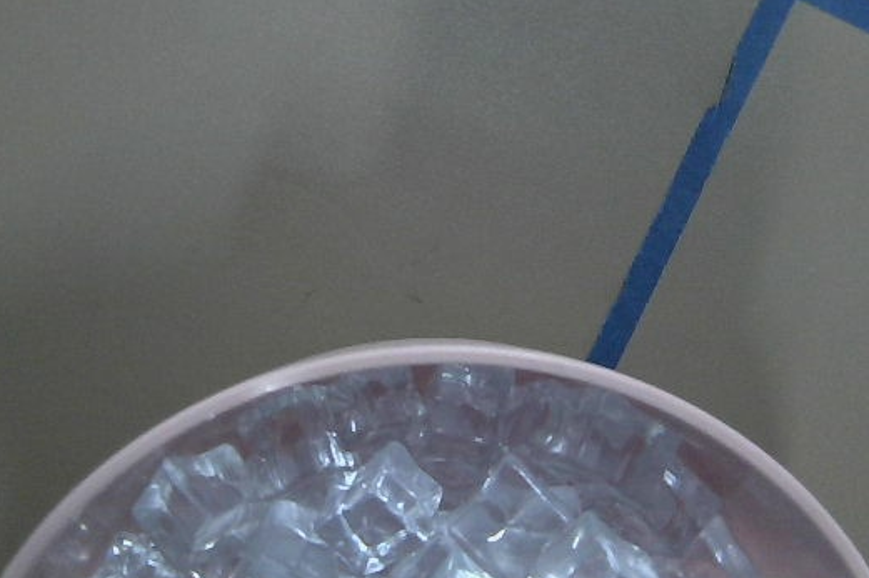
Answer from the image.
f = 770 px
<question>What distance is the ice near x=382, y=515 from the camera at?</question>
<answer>about 0.195 meters</answer>
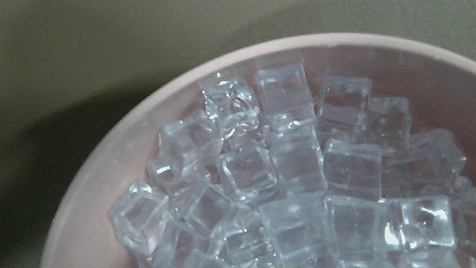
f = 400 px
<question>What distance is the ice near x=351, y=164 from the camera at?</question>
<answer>about 0.177 meters</answer>
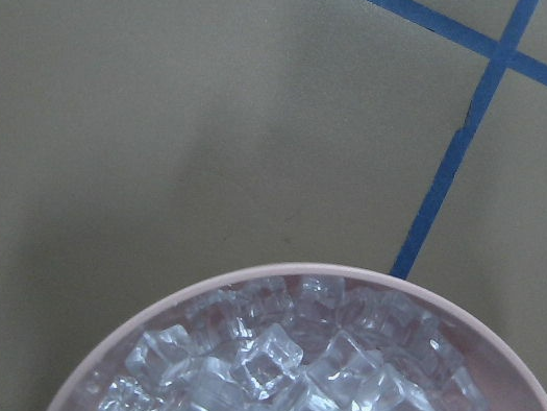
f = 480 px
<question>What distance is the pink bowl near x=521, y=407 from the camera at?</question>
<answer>about 0.181 meters</answer>
